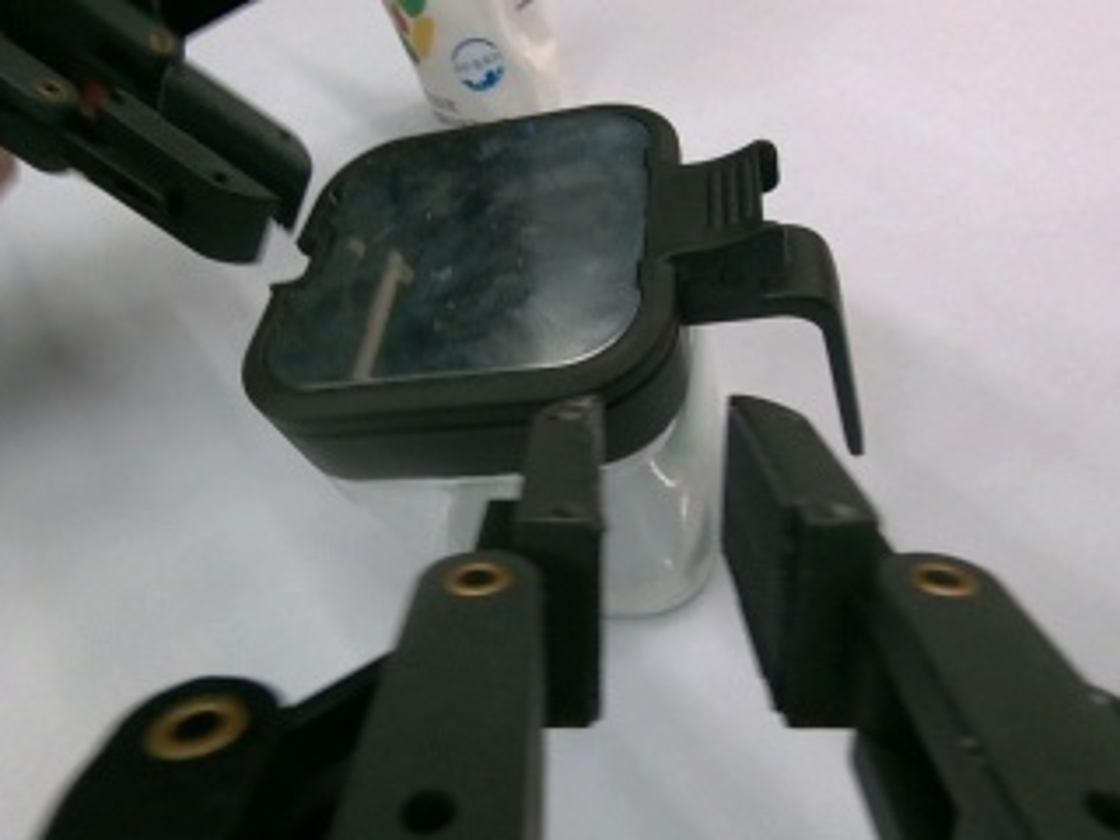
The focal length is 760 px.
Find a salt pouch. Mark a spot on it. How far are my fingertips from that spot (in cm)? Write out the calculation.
Where the fingertips would meet: pixel (664, 463), depth ≈ 11.2 cm
Salt pouch: pixel (477, 43), depth ≈ 25.7 cm
Ahead = object depth - fingertip depth = 25.7 - 11.2 = 14.5 cm
Right of the fingertips ≈ -5.2 cm
Down from the fingertips ≈ -13.4 cm
Total distance = √(ahead² + right² + down²) = √(14.5² + (-5.2)² + (-13.4)²) = 20.4 cm
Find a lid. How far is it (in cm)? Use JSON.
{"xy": [519, 243], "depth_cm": 13.2}
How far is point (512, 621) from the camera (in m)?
0.064
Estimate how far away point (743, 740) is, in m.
0.156
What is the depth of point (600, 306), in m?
0.116
